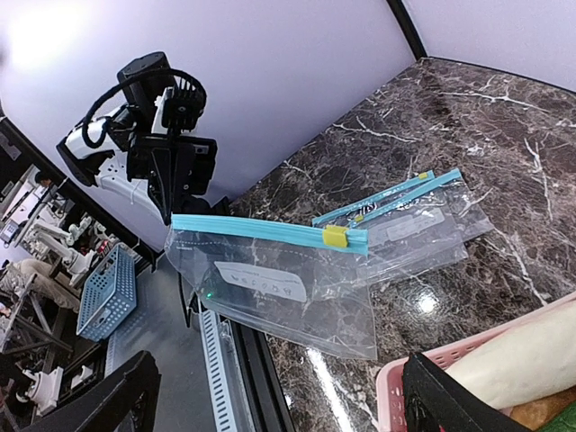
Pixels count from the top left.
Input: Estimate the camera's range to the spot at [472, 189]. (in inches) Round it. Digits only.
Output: 16
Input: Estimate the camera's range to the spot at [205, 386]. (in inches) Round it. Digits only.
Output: 18
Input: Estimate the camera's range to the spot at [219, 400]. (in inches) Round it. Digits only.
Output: 16
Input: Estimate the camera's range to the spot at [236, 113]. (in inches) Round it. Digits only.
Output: 29
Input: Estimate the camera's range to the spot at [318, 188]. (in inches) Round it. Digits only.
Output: 25
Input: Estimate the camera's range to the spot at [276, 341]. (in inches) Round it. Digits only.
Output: 17
